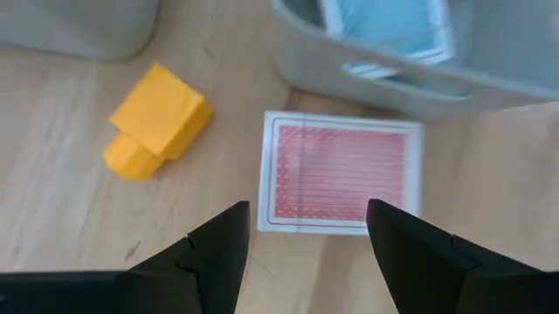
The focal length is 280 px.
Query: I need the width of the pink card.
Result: 0.065 meters
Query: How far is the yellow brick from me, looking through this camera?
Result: 0.138 meters
